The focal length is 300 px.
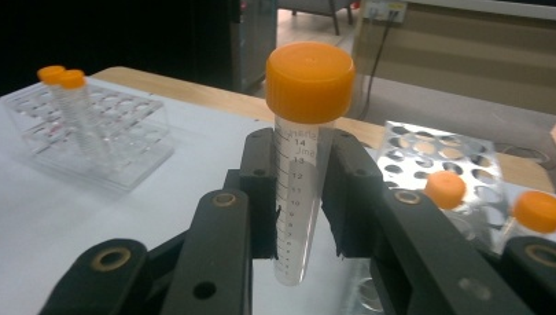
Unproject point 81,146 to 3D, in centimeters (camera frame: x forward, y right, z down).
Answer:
(31.8, -21.1, -1.2)

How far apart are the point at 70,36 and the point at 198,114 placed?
0.91 meters

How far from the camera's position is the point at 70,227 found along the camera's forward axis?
0.28m

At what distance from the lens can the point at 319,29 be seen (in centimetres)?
326.4

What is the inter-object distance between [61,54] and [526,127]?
239.5cm

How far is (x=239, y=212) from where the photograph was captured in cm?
6.7

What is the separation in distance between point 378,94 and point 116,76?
1812 millimetres

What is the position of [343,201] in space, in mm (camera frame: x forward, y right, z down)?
(77, 17, 11)

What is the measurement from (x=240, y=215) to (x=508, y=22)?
145.9 centimetres

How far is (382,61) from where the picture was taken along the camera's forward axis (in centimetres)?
138.9

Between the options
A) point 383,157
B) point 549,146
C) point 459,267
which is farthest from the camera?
point 549,146

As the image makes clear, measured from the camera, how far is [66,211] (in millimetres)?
300

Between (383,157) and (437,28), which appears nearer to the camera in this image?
(383,157)

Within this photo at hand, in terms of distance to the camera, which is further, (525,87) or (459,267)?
(525,87)

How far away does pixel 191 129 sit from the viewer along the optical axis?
42.3 cm

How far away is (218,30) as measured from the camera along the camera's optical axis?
1.44 m

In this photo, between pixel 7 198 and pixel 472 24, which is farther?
pixel 472 24

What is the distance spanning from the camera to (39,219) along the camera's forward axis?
11.44 inches

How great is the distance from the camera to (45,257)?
258 millimetres

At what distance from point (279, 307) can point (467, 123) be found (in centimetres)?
198.3

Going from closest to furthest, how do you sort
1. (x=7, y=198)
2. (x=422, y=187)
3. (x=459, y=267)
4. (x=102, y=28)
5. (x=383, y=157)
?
1. (x=459, y=267)
2. (x=422, y=187)
3. (x=383, y=157)
4. (x=7, y=198)
5. (x=102, y=28)

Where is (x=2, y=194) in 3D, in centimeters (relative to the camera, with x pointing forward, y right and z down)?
(31.4, -29.3, 3.9)

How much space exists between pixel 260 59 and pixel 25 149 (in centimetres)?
162.4
